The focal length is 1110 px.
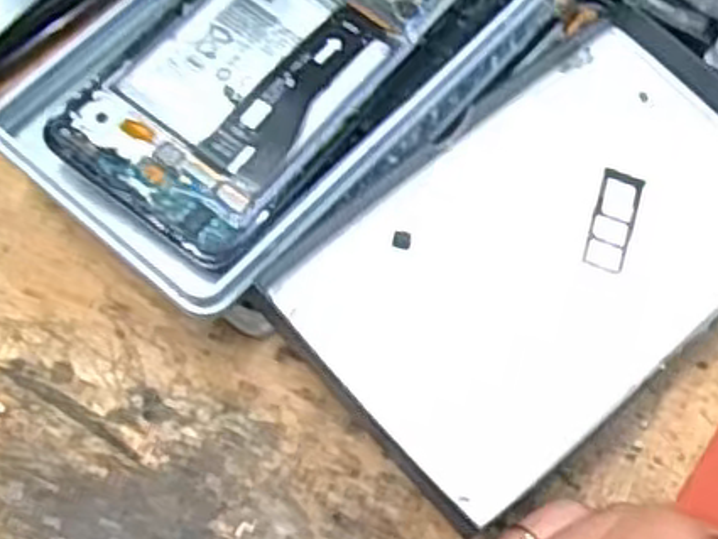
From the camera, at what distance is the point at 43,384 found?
0.361m

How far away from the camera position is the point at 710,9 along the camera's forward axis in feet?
1.341

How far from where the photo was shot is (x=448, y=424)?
33.9 cm

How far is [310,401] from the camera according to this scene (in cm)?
36.5

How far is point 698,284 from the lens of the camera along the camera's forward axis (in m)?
0.370

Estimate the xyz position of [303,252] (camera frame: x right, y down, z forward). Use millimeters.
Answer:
(-17, -5, 349)

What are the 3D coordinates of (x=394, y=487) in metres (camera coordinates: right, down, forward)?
(0.011, 0.069, 0.354)

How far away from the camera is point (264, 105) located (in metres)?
0.356

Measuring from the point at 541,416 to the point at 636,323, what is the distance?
0.046 metres

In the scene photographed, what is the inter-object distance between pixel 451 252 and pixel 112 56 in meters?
0.129

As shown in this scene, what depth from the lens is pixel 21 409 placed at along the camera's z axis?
0.357 meters

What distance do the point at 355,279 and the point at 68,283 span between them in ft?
0.327

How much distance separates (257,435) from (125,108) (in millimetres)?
113

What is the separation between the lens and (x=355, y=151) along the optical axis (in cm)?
36.7

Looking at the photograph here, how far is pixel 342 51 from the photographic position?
14.47 inches

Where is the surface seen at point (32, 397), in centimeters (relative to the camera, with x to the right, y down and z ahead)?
(-10.5, 4.1, 35.8)
